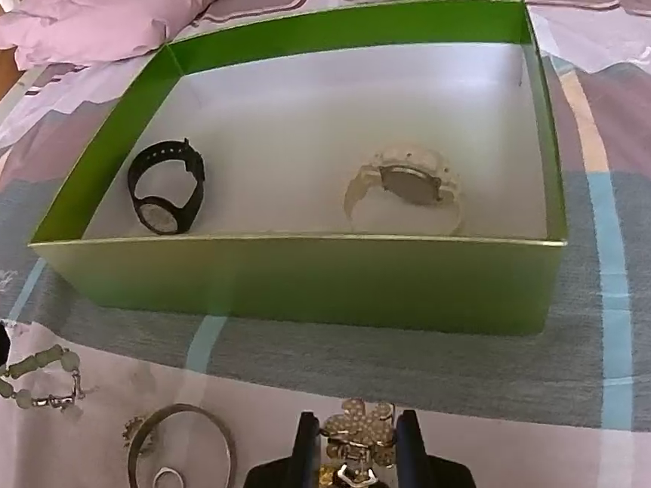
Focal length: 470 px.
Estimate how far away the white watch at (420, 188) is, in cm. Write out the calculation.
Physical span ~ 5.6 cm
Endpoints: (351, 179), (459, 193)
Apparent span = sqrt((459 - 351)**2 + (193 - 179)**2) = 109 px
Depth = focal length * physical span / apparent span = 470 * 5.6 / 109 = 24.1 cm
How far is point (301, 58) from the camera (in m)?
0.300
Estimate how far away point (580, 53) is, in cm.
29.7
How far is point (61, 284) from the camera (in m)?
0.276
